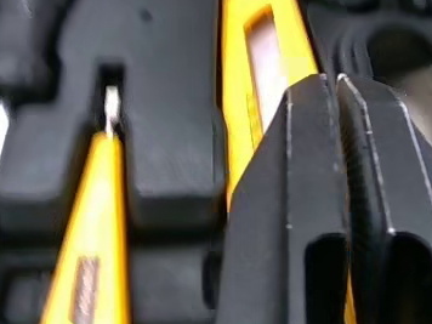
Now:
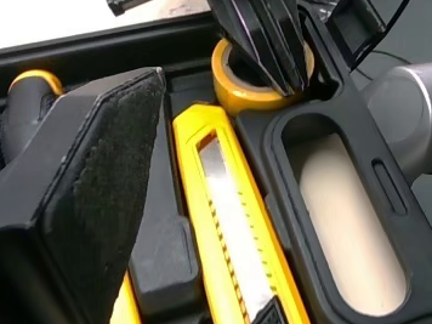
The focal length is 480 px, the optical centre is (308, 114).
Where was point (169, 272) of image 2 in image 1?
[181, 173]
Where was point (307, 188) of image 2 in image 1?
hidden
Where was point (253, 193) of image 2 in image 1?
hidden
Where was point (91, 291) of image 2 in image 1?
on the gripper
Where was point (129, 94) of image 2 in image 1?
on the gripper
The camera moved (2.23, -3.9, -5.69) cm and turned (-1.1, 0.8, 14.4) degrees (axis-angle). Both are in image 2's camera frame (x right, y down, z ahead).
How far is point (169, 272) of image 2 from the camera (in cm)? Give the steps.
In image 1: (181, 173)
Lens distortion: small
With the camera's turn undone = (181, 173) rotated by (1.1, -0.8, -14.4) degrees = (192, 195)
Parallax in y = 195 - 272 = -77 px
Pixels from centre = 195 - 114 = 81 px
Depth = (focal length * move down - pixels from centre * move ahead) / parallax = (480 * (-3.9) - 81 * (-5.69)) / (-77) = (-1872 - (-460.89)) / (-77) = -1411.11 / (-77) = 18.3 cm
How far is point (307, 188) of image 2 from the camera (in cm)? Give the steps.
In image 1: hidden, so can't triangulate
Depth by eye: about 21.1 cm
